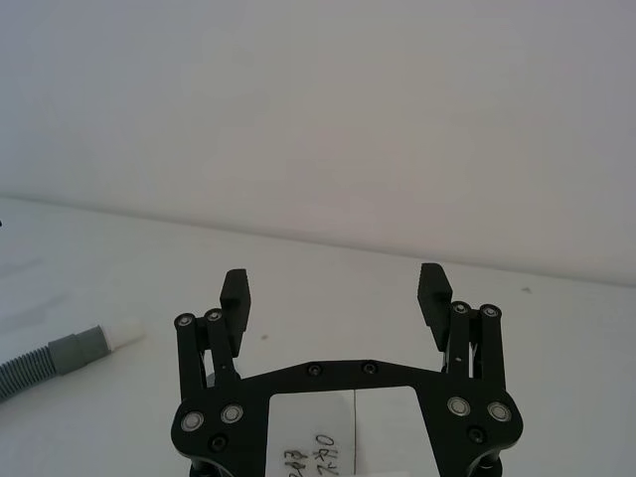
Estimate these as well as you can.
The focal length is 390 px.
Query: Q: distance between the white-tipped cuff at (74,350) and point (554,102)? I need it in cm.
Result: 50.7
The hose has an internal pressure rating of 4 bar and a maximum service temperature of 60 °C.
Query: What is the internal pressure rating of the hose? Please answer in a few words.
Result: 4 bar
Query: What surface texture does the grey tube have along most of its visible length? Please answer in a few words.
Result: Ribbed, with ridges around it
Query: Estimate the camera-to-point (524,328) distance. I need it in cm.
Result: 41.2
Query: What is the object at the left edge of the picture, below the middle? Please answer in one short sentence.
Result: It is a flexible grey hose with a white tip.
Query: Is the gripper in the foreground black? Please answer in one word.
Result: Yes
